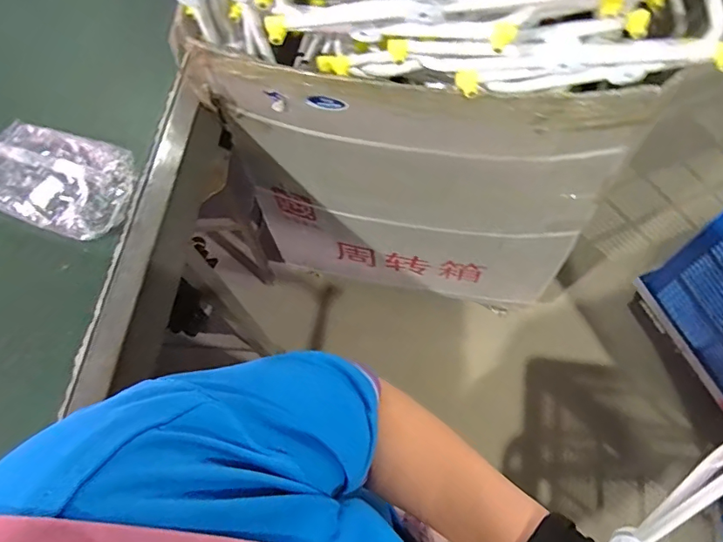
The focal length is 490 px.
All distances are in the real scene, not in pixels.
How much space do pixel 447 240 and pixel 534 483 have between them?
0.773 metres

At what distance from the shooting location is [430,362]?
1.608 metres

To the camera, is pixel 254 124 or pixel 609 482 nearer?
pixel 254 124

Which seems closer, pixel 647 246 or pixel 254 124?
pixel 254 124

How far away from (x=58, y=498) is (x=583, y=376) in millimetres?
1492

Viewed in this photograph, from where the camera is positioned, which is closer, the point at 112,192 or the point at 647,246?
the point at 112,192

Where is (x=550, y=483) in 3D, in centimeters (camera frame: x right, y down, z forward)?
(54.0, 60.4, 136.4)

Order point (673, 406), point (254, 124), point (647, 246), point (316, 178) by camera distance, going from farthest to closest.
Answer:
point (647, 246), point (673, 406), point (316, 178), point (254, 124)

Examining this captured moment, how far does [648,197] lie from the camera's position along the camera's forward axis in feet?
5.769

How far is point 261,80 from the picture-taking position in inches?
30.29

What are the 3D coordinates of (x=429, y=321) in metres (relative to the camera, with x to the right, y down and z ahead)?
(0.228, 0.169, 1.610)

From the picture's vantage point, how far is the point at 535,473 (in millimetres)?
1375

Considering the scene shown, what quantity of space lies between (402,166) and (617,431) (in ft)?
3.442

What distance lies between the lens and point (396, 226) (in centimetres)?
112.6

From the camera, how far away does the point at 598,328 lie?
1.602 meters

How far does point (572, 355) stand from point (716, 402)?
41.5 centimetres

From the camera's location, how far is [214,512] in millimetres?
198

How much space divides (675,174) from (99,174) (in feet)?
6.647

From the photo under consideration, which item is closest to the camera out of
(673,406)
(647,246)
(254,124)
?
(254,124)

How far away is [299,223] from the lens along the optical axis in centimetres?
124.2

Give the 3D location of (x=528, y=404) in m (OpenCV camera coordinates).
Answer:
(0.504, 0.403, 1.449)

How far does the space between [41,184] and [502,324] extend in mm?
1240

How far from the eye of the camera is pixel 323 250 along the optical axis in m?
1.351
